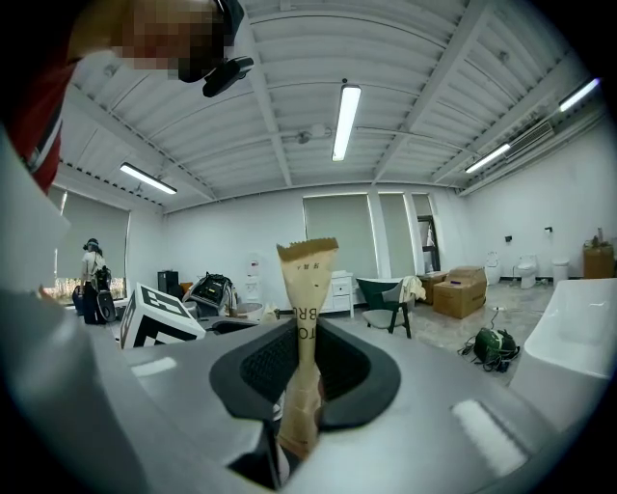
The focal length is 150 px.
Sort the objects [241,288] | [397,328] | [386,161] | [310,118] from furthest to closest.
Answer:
[241,288] → [386,161] → [397,328] → [310,118]

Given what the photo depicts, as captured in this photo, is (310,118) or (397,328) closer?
(310,118)

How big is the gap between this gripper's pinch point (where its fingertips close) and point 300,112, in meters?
2.242

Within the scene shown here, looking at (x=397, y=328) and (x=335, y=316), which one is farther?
(x=335, y=316)

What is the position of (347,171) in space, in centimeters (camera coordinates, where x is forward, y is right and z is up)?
(291.6, 86.1, 165.7)

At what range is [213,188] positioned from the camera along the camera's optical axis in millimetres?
2951

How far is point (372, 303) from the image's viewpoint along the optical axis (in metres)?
2.392

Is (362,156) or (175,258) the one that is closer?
(362,156)

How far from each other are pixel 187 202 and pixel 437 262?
6.877 metres

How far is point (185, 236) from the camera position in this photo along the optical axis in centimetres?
312.1

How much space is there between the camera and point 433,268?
324.3 centimetres

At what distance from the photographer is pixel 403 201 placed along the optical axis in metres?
3.256

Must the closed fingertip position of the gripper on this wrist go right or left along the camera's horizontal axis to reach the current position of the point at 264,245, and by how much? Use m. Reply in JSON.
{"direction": "left", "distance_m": 0.946}

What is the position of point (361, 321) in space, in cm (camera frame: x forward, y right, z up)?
(221.5, 89.0, -126.0)

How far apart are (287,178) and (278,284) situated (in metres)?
2.191

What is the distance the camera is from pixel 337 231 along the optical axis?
3.216m

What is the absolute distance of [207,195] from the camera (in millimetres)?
2824

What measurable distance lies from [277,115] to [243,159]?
3.506 feet

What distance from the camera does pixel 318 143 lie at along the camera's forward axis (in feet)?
6.783

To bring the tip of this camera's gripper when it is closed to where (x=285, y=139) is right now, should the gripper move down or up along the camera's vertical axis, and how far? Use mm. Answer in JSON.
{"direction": "up", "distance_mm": 1705}

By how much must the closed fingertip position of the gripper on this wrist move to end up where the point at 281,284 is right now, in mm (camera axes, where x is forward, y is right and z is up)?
(2921, -573, -742)

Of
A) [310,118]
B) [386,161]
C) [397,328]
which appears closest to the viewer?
[310,118]

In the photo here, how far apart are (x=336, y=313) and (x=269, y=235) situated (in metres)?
2.149

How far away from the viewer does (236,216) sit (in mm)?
3164

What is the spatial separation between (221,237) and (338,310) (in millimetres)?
2991

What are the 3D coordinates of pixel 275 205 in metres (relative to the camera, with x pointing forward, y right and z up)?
(3.197, -0.750, 0.956)

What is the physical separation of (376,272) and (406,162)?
2.528 metres
